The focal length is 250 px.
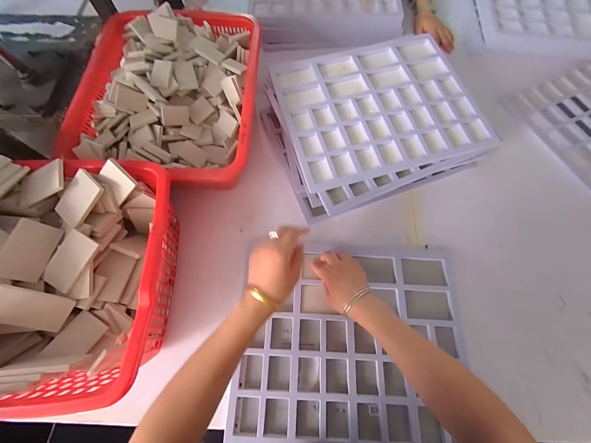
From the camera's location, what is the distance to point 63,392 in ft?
1.115

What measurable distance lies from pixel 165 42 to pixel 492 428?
87.6 cm

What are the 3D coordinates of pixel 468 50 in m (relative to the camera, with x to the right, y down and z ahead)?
(0.495, -0.490, 0.729)

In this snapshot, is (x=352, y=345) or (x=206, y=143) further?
(x=206, y=143)

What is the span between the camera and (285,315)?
49.3cm

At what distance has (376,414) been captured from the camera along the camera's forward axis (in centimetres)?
43.9

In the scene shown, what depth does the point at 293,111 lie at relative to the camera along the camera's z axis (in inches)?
22.48

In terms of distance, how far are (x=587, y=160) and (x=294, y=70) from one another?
746mm

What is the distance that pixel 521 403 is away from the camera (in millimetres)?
464

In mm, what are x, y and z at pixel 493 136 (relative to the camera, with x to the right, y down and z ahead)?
(424, -181, 544)

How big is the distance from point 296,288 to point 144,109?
1.578ft

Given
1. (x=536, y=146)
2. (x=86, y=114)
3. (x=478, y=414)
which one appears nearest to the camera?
(x=478, y=414)

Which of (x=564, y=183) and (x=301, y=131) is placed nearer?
(x=301, y=131)

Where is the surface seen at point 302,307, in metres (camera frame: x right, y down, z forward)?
(0.014, 0.170, 0.502)

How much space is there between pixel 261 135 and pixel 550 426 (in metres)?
0.799

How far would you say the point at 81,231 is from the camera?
0.426 m

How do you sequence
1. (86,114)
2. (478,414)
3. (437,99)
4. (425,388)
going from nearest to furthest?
1. (478,414)
2. (425,388)
3. (86,114)
4. (437,99)

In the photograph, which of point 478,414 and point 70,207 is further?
point 70,207

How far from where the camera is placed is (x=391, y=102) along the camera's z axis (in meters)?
0.581

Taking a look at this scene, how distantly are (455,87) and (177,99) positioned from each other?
63.5 cm

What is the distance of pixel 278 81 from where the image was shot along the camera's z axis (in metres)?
0.598

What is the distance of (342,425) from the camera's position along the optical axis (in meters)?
0.435

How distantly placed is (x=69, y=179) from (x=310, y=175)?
41.7 cm
